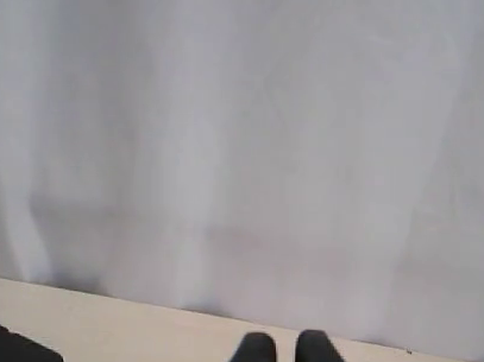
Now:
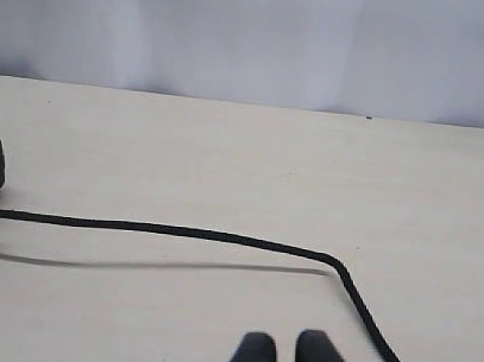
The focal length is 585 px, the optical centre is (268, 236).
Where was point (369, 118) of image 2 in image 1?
[409, 352]
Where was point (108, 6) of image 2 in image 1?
[177, 239]
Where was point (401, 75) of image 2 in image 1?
[441, 315]
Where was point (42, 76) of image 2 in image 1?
[109, 293]
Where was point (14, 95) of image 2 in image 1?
[81, 311]
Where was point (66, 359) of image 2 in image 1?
out of view
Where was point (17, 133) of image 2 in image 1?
[78, 352]
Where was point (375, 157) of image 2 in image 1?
out of view
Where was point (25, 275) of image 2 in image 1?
out of view
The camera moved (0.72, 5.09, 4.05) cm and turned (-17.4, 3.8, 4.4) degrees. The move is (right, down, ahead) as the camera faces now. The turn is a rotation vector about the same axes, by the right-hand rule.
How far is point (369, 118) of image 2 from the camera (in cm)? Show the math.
Match in image 1: (409, 352)
Lens distortion: small
Corrected for the turn = (409, 352) rotated by (17.4, -3.8, -4.4) degrees = (368, 163)
Parallax in y = 163 - 118 = 45 px
Pixels from centre = 163 - 236 = -73 px
Depth = (focal length * move down - pixels from centre * move ahead) / parallax = (585 * 5.09 - (-73) * 4.05) / 45 = (2977.65 - (-295.65)) / 45 = 3273.3 / 45 = 72.7 cm
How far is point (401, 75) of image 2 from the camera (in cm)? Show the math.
Match in image 1: (441, 315)
Lens distortion: small
Corrected for the turn = (441, 315) rotated by (17.4, -3.8, -4.4) degrees = (399, 124)
Parallax in y = 124 - 75 = 49 px
Pixels from centre = 124 - 236 = -112 px
Depth = (focal length * move down - pixels from centre * move ahead) / parallax = (585 * 5.09 - (-112) * 4.05) / 49 = (2977.65 - (-453.6)) / 49 = 3431.25 / 49 = 70.0 cm
